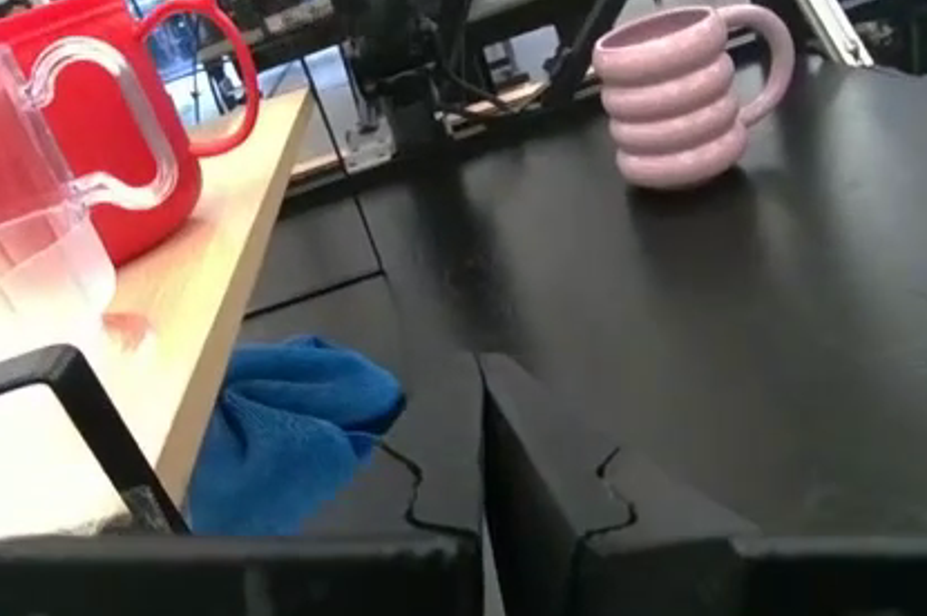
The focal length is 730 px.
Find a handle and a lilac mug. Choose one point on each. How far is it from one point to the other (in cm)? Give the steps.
Handle: at (199, 5), depth ≈ 26.5 cm
Lilac mug: at (677, 112), depth ≈ 47.1 cm
Gap in the image plane ≈ 25.1 cm
Depth gap = 47.1 - 26.5 = 20.6 cm
Distance = √(gap in the image plane² + depth gap²) = √(25.1² + 20.6²) = 32.5 cm
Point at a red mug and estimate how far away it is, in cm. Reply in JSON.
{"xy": [101, 12], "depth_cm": 25.4}
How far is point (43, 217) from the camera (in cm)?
17.3
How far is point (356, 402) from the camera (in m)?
0.385
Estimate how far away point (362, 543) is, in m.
0.035
